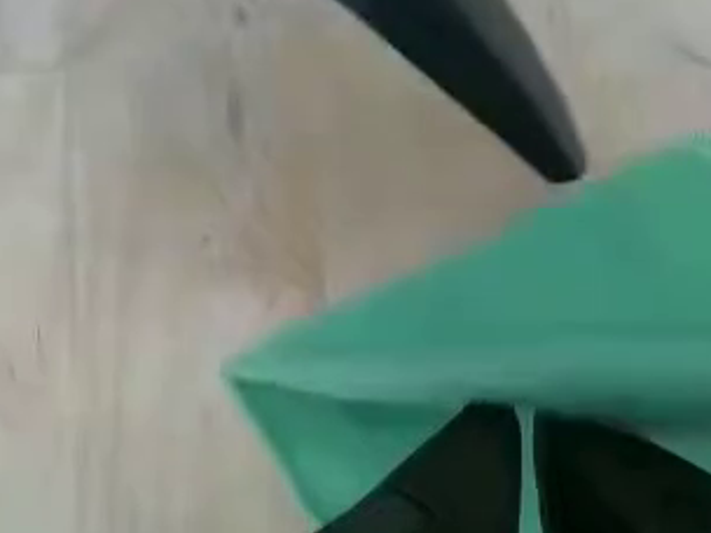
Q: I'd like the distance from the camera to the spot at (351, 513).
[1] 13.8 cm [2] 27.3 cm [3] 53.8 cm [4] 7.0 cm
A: 4
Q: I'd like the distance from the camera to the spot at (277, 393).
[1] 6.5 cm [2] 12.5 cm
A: 2
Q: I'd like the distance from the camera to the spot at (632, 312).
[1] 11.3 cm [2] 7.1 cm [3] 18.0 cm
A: 1
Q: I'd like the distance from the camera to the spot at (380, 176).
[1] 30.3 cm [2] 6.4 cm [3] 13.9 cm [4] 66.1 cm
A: 3
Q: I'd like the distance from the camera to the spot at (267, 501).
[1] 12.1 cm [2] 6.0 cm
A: 1
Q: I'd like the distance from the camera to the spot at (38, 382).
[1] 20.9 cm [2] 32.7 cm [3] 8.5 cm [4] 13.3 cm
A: 4
